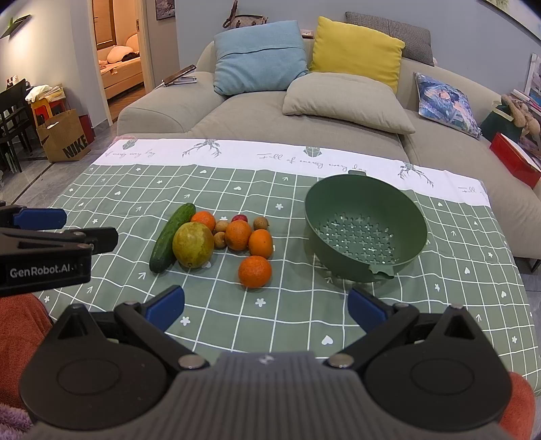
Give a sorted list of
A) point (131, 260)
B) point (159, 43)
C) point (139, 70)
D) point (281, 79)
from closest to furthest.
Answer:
point (131, 260), point (281, 79), point (159, 43), point (139, 70)

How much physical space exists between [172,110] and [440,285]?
92.7 centimetres

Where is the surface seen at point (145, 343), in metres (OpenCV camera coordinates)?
(-0.034, 0.033, 0.060)

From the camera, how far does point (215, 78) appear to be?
101.2 centimetres

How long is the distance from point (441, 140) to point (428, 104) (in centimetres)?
23.7

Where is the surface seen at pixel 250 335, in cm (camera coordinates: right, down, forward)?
(-2.2, 13.7, 30.3)

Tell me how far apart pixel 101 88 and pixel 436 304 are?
8.709 feet

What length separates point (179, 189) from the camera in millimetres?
509

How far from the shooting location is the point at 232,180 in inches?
21.40

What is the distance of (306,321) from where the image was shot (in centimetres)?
31.3

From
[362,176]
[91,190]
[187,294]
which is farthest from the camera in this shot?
[91,190]

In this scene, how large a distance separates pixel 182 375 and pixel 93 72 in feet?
8.35

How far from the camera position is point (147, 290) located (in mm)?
341

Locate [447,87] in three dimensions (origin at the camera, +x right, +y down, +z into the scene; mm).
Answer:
(866, -676, 845)

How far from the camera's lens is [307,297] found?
1.111 feet

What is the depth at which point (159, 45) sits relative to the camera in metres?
2.08

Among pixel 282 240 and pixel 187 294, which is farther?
pixel 282 240

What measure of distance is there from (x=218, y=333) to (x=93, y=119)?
238.6 centimetres

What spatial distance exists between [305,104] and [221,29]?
3.140 feet

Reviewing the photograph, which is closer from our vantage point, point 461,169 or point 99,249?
point 99,249

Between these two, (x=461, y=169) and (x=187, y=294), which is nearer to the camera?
(x=187, y=294)

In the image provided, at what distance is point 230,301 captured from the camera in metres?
0.34

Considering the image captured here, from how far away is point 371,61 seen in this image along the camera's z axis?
35.77 inches
